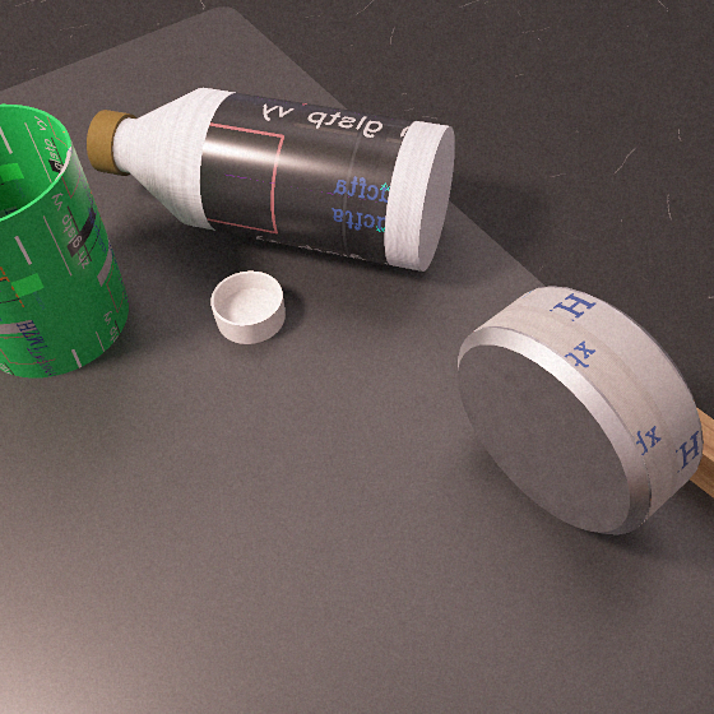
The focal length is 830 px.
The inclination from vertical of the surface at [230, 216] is 3°.
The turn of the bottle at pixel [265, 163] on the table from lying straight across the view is 18°.
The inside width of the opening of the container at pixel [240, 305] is 3 cm.
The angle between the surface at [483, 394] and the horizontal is 90°.
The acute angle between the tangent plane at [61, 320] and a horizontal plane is 88°.
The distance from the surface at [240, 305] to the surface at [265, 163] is 6 cm.
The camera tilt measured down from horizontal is 53°.
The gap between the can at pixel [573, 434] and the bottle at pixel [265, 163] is 6 cm.
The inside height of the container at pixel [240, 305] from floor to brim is 1 cm.
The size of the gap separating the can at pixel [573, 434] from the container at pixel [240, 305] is 9 cm.
